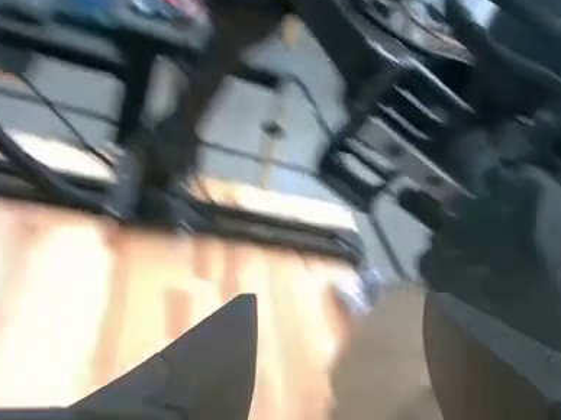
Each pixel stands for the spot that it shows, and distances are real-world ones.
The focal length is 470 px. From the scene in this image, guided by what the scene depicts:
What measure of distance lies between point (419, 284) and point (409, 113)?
0.211ft

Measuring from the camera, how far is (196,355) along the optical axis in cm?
7.1

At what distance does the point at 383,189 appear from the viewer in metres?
0.19

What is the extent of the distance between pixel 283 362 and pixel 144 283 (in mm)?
212

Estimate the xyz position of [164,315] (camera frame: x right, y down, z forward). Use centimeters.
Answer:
(-14.6, 13.3, 59.4)

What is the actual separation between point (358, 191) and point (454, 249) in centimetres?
4.6

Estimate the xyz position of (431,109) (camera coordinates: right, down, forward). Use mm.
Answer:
(57, -38, 177)

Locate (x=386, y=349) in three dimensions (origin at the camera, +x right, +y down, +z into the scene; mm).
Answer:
(40, 52, 171)

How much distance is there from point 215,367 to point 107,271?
1.967 ft

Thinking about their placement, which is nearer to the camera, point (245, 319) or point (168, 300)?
point (245, 319)

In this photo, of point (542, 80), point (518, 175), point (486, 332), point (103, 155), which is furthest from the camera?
point (103, 155)

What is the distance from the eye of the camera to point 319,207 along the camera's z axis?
94.3 centimetres

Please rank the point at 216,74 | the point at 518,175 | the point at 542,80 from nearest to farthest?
the point at 518,175, the point at 542,80, the point at 216,74

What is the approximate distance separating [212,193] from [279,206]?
130 millimetres

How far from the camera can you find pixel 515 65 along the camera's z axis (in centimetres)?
21.7

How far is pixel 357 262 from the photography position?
32.42 inches

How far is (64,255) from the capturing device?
61.9 centimetres

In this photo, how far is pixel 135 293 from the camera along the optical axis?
608mm

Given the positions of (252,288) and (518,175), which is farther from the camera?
(252,288)

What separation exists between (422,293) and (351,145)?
0.202ft

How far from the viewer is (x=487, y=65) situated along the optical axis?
0.22m

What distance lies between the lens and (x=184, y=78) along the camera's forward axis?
582 mm

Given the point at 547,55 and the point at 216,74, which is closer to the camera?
the point at 547,55
